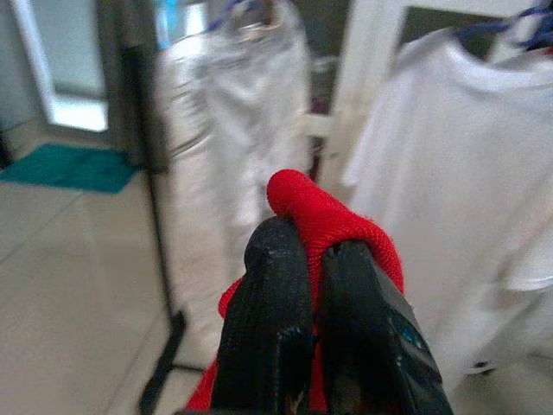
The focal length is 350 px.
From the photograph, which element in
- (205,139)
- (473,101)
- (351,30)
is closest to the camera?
(205,139)

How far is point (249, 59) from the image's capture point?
0.443 metres

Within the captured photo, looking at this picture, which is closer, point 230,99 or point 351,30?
point 230,99

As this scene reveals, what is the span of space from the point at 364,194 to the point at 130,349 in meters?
0.684

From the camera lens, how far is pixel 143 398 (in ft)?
2.597

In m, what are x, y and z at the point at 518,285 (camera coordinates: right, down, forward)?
(0.319, 0.105, 0.465)

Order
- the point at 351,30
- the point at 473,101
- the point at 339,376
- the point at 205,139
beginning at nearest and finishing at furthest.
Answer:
the point at 339,376 < the point at 205,139 < the point at 473,101 < the point at 351,30

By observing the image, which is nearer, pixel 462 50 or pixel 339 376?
pixel 339 376

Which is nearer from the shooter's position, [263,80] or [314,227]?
[314,227]

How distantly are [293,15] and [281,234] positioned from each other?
479 mm

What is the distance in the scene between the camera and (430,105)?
21.04 inches

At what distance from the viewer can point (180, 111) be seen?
363 millimetres

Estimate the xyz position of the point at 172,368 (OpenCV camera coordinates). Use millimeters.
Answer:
(-258, 389, 843)

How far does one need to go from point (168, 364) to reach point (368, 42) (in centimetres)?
93.5

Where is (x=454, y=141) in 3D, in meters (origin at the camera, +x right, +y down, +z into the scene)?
(0.259, -0.097, 0.516)

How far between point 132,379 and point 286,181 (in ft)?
2.966

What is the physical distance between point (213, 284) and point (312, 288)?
0.388 meters

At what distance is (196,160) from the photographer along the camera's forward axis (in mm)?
380

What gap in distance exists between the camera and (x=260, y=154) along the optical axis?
21.45 inches

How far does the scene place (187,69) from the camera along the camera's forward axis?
36.1cm

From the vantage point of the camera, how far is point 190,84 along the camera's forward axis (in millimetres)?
363

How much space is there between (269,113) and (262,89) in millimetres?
45

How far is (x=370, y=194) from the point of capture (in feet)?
2.220
